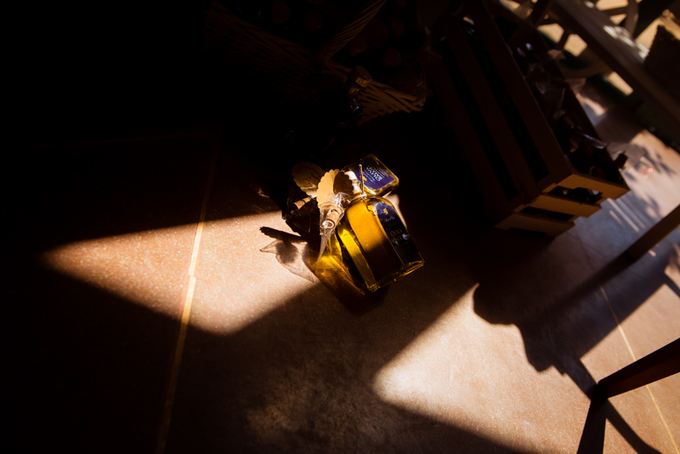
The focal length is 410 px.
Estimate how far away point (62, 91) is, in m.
0.526
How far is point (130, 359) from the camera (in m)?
0.401
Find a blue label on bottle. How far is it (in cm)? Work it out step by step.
Pixel: (395, 231)
Endpoints: (378, 202), (410, 258)
Size in the image = √((410 − 378)² + (258 − 202)²) = 64 px
Physical size ≈ 8.4 cm
Distance = focal length × physical size / size in the image = 410 × 8.4 / 64 = 53.8 cm
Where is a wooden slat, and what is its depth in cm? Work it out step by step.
Pixel: (493, 116)
Endpoints: (452, 26), (532, 199)
Size in the image = √((532 − 452)² + (199 − 26)²) = 191 px
Physical size ≈ 36.5 cm
Distance = focal length × physical size / size in the image = 410 × 36.5 / 191 = 78.4 cm
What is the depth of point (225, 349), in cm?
43.8
